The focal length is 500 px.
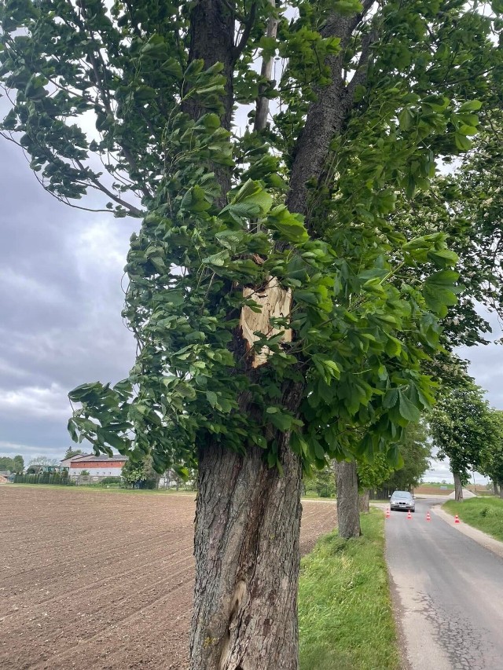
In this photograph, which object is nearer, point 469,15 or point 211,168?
point 211,168

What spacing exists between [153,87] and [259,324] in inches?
78.3

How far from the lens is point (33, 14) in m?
3.21

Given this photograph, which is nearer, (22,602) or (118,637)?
(118,637)

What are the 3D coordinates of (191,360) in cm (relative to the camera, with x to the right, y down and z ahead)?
(-31, 13, 255)

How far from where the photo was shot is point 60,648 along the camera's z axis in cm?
759

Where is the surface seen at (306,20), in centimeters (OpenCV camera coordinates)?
(45, -259, 410)

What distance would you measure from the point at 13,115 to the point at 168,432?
8.39 feet

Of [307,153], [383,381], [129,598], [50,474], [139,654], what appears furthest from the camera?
[50,474]

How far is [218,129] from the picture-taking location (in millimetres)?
2908

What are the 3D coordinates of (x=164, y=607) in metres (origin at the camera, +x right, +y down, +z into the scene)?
(-1.69, 5.30, 9.66)

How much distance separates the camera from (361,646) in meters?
6.07

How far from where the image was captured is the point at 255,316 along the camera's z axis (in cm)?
322

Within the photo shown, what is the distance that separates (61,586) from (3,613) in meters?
2.31

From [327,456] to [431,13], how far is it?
13.0 ft

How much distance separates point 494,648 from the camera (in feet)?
21.0

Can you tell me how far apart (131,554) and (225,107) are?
15466mm

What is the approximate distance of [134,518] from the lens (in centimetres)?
2802

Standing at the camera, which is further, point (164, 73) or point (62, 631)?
point (62, 631)

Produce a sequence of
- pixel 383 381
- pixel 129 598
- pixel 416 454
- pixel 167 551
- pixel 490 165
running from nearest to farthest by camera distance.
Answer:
pixel 383 381, pixel 490 165, pixel 129 598, pixel 167 551, pixel 416 454

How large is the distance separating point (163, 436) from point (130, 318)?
0.80 meters

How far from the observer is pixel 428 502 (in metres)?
51.9

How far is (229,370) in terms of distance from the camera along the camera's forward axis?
3.09 meters
